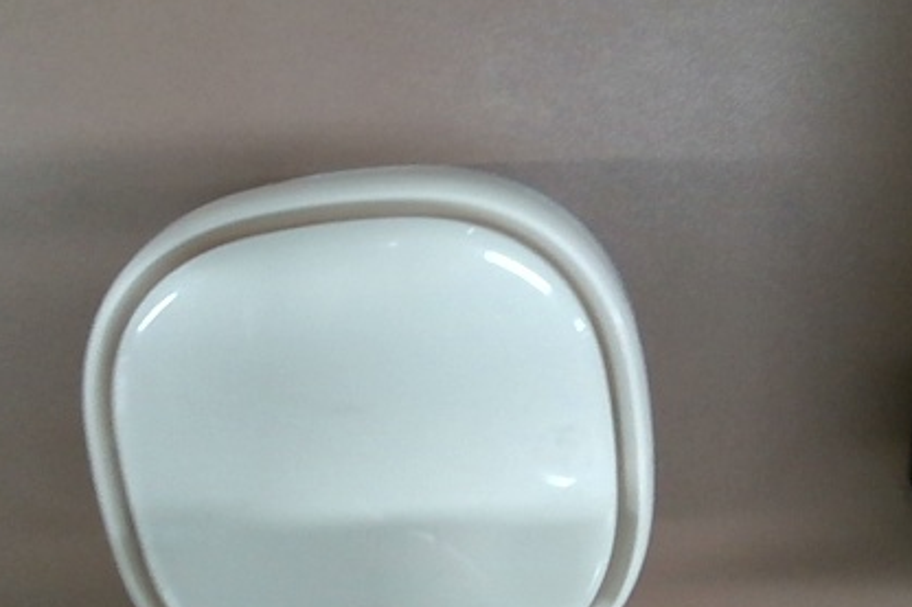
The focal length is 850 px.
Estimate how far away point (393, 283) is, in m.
0.184
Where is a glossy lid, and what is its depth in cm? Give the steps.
Location: (365, 382)
Edge pixels: (89, 439), (650, 428)
Size in the image = sqrt((650 - 89)^2 + (439 - 428)^2) = 561 px
True size: about 13.0 cm
Distance from the camera = focal length * true size / size in the image = 850 * 13.0 / 561 = 19.7 cm
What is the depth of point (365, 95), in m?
0.304
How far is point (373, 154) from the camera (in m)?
0.309
